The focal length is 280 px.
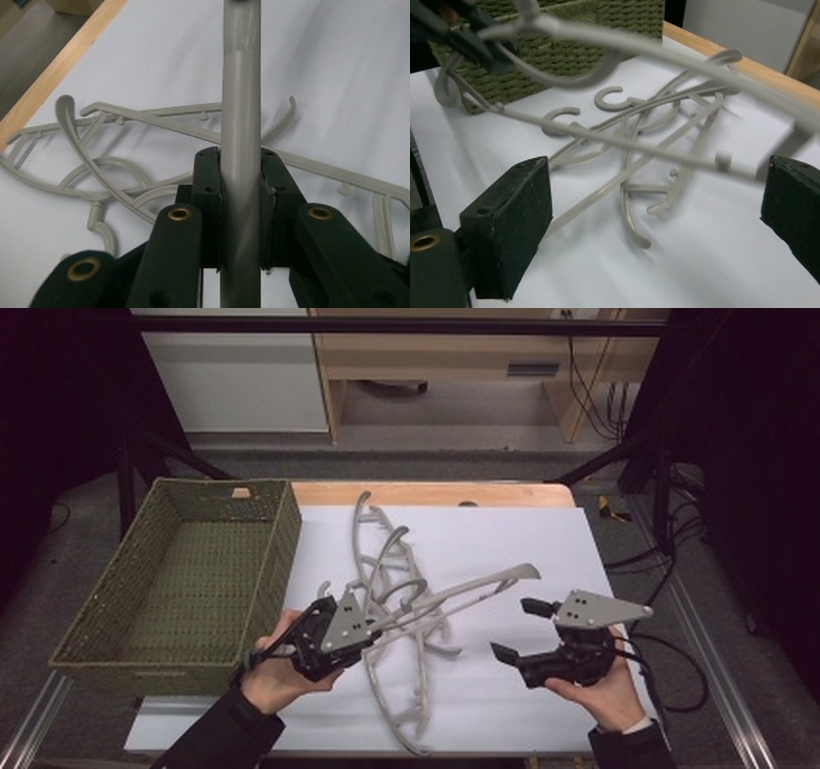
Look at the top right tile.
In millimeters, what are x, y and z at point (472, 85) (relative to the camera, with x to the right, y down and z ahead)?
(-199, -96, 401)

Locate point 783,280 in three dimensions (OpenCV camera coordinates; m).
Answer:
(0.149, 0.112, 0.236)

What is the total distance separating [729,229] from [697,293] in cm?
7.4

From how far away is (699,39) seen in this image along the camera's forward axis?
2.002ft

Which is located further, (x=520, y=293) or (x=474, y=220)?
(x=520, y=293)

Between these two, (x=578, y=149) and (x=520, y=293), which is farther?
(x=578, y=149)

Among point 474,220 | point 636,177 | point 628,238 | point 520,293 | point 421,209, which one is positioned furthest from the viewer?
point 421,209

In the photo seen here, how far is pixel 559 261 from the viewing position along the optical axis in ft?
0.86

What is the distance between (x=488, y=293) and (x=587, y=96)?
398 mm

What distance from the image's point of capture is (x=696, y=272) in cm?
24.6

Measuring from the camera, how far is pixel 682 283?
0.24 m

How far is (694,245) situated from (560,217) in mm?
131

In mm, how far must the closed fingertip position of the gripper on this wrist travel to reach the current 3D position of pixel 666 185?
212

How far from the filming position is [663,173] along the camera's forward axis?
1.080ft

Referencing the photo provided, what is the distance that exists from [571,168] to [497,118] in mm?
158

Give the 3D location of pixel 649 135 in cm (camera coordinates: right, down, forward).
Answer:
(4.7, -2.5, 37.7)

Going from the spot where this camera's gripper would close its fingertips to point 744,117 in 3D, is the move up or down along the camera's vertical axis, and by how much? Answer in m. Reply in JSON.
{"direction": "up", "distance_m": 0.060}

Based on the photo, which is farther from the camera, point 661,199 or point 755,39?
point 755,39

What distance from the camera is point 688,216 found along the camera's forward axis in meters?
0.29

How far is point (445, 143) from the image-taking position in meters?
0.39

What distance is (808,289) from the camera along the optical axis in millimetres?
229

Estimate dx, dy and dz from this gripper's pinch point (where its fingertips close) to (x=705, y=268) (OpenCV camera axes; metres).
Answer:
(0.066, 0.098, 0.136)

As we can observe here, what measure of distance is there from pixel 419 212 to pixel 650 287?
14.47 inches

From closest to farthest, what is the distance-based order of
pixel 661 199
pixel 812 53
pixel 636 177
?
pixel 661 199 → pixel 636 177 → pixel 812 53

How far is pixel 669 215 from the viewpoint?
0.29m

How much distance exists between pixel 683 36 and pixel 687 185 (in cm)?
43.0

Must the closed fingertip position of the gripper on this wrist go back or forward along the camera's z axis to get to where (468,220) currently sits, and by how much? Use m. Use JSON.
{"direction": "back", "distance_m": 0.048}
